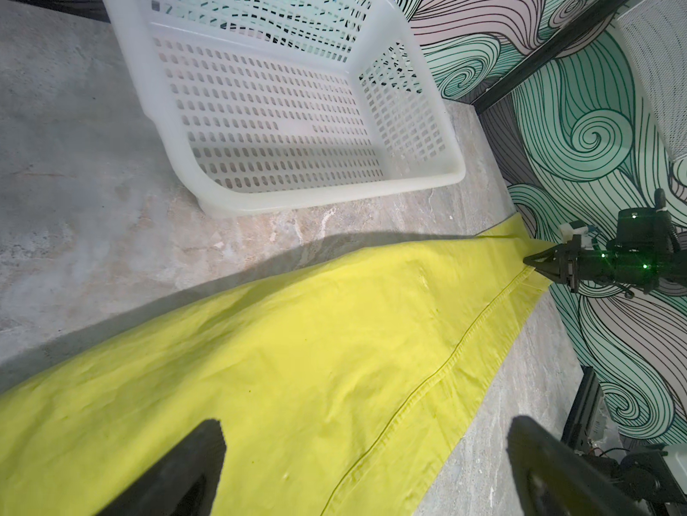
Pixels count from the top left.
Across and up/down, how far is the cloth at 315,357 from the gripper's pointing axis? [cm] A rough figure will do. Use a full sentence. The alignment correction needed for the cloth at 315,357 in the gripper's own frame is 5 cm left and 12 cm down.
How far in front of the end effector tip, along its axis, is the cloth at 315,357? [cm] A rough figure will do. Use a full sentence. The approach-axis offset between the TCP and the cloth at 315,357 is 16 cm.
